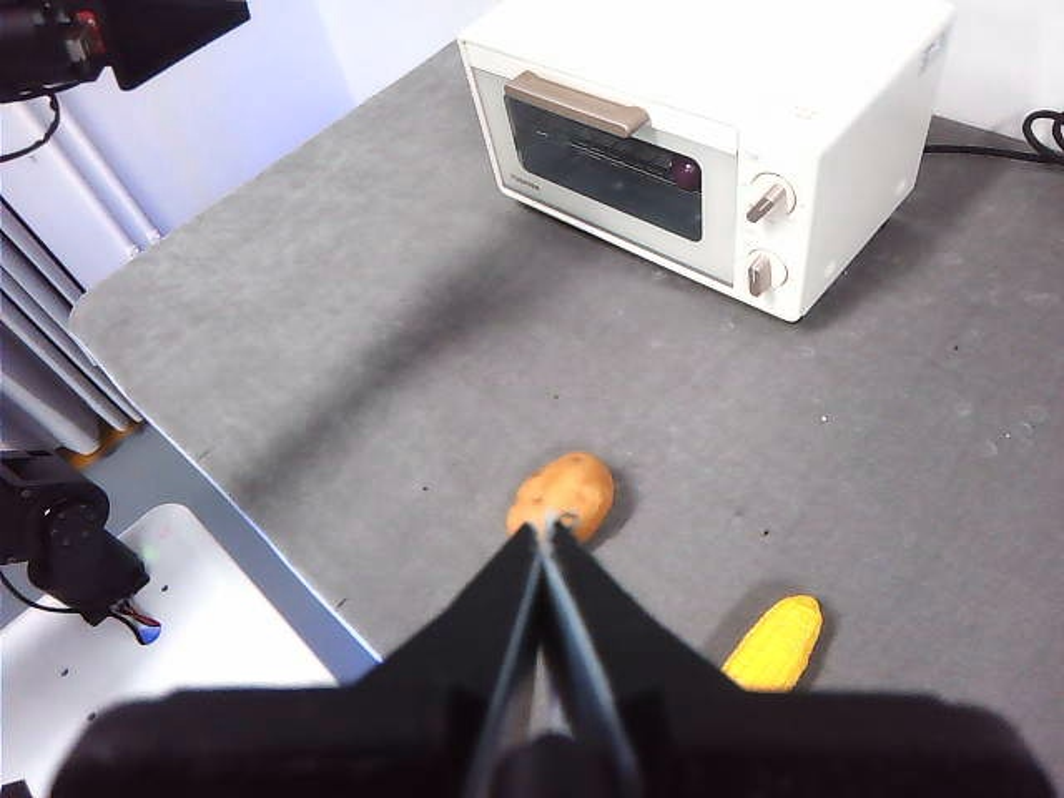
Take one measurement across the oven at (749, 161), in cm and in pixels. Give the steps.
Actual size ≈ 41.0 cm
Opposite edges: (489, 161), (920, 161)
Size in pixels = 920 − 489 = 431 px
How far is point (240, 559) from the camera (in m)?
0.627
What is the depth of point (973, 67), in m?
0.741
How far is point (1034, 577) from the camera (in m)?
0.509
